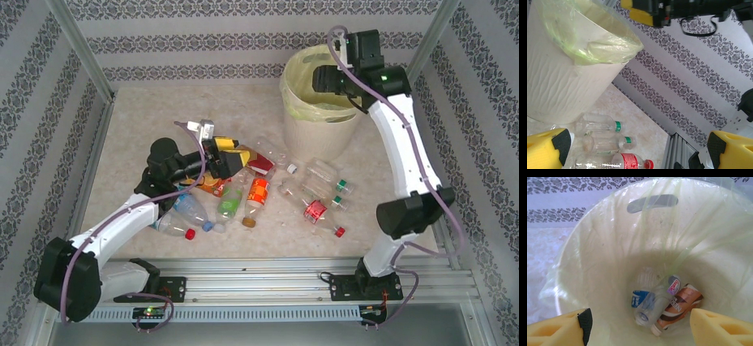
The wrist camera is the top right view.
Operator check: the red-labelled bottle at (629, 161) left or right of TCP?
left

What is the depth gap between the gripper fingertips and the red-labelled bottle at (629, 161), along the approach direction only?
16.6 centimeters

